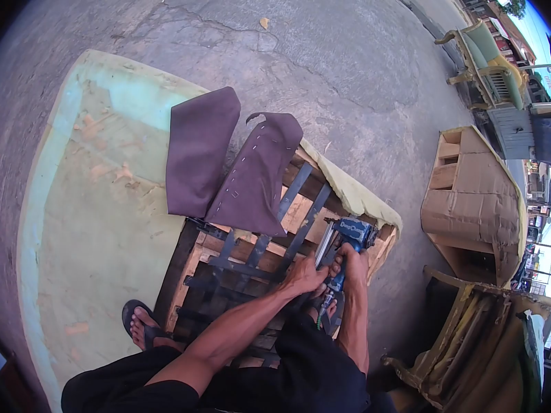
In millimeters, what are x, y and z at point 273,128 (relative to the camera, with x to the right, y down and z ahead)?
(-5, -177, 455)

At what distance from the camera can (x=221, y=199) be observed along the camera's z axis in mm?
474

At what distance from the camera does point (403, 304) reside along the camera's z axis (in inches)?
35.45

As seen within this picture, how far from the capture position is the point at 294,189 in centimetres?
51.7

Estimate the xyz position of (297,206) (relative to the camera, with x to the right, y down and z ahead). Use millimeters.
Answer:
(56, 0, 532)

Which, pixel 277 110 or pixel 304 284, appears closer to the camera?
pixel 304 284

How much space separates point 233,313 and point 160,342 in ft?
0.848

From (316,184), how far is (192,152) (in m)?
0.371

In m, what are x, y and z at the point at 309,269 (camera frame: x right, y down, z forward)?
(0.079, 0.146, 0.475)

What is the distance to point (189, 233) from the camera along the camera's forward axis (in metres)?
0.595

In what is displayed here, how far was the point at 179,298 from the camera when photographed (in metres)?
0.461

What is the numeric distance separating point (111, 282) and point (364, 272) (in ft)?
1.995

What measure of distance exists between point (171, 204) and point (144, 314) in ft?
0.974

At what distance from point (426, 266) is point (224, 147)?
1214 millimetres

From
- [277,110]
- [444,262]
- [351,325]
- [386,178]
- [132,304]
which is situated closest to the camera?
[351,325]

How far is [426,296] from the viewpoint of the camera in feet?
3.204

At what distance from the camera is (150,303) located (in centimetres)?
43.0

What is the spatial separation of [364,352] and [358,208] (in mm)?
364

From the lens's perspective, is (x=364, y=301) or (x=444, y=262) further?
(x=444, y=262)

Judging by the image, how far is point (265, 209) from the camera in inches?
19.82

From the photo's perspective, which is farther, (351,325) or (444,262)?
(444,262)

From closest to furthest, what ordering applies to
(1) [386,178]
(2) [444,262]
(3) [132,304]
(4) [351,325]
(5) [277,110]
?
(4) [351,325], (3) [132,304], (5) [277,110], (1) [386,178], (2) [444,262]

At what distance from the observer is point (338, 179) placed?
0.508 metres
